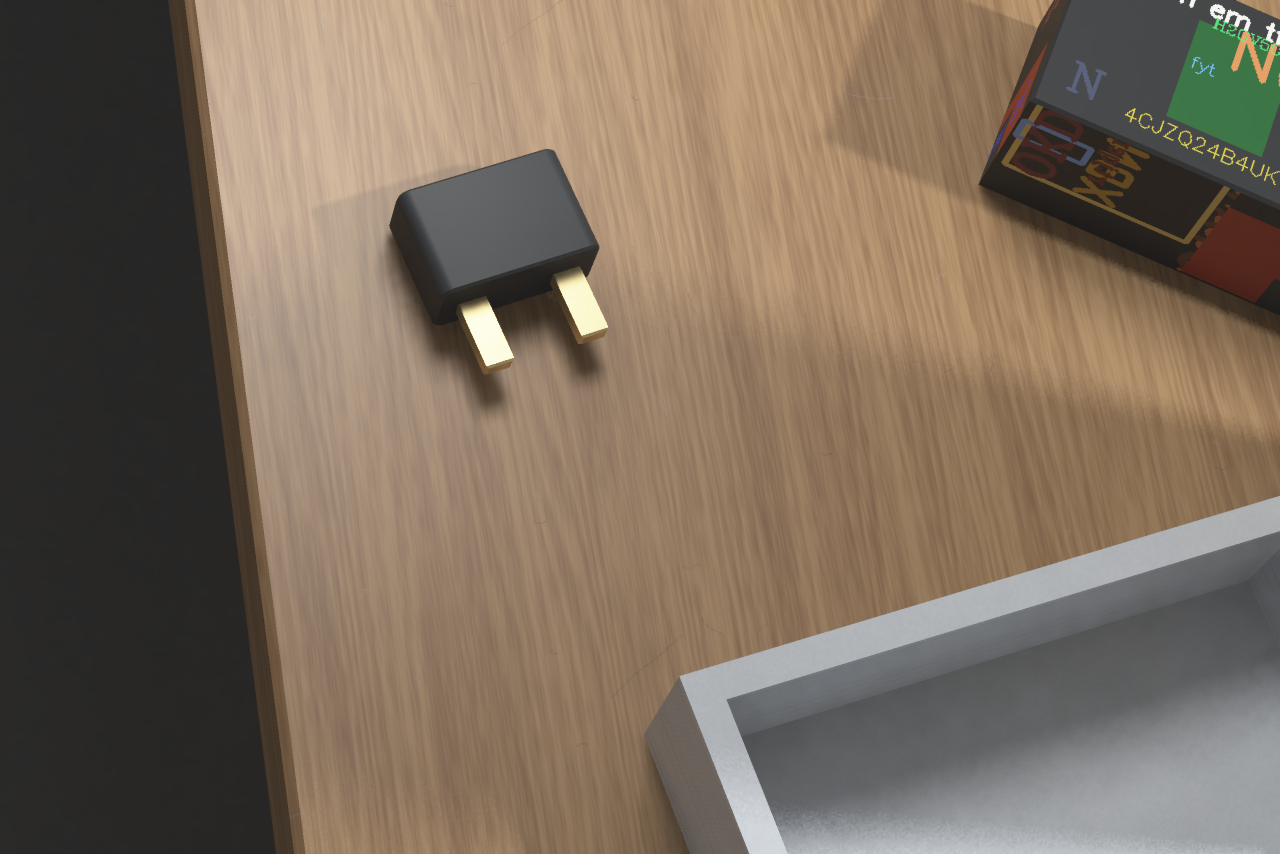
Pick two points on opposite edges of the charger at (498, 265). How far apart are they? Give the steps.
True span ≈ 3.9 cm
Opposite edges: (418, 291), (593, 235)
Span in the image = √((593 - 418)² + (291 - 235)²) = 184 px
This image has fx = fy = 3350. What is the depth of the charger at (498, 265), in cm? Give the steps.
Depth = focal length × true span / span in the image = 3350 × 3.9 / 184 = 71.0 cm
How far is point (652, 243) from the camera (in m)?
0.731
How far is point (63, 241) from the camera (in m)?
1.448
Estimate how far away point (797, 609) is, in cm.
70.2
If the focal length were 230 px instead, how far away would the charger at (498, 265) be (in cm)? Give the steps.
Depth = focal length × true span / span in the image = 230 × 3.9 / 184 = 4.9 cm
